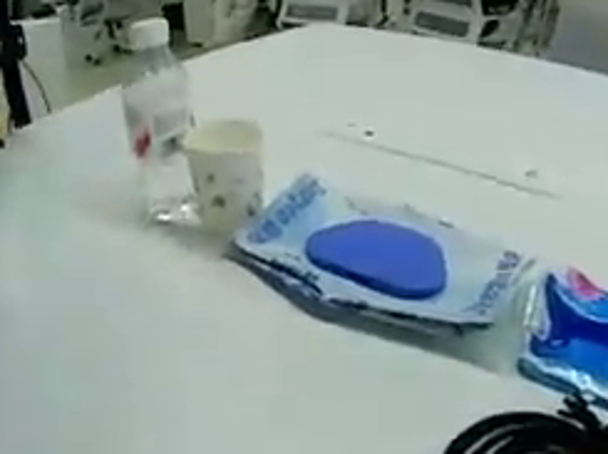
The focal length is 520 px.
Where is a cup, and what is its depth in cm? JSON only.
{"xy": [224, 145], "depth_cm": 40.2}
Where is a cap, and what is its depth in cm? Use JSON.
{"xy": [147, 33], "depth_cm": 35.9}
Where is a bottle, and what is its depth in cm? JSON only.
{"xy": [157, 112], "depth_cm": 38.6}
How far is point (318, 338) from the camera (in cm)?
33.7
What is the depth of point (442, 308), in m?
0.333
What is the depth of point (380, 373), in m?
0.314
